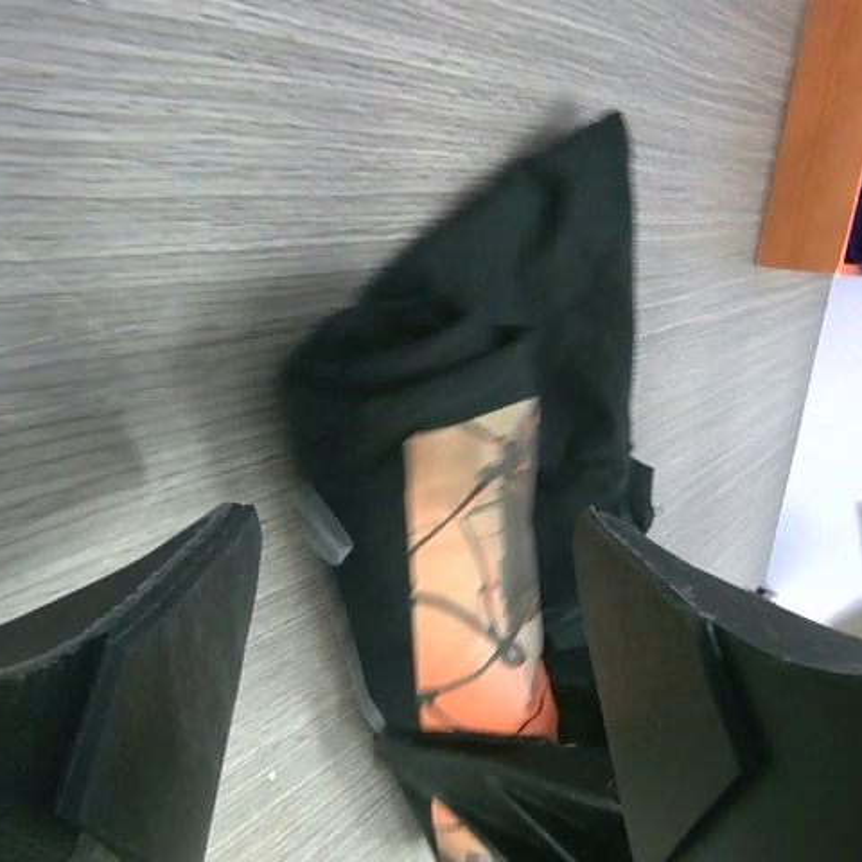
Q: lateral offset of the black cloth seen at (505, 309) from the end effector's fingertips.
Right 2.7 cm

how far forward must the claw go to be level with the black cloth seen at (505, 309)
Approximately 9.4 cm

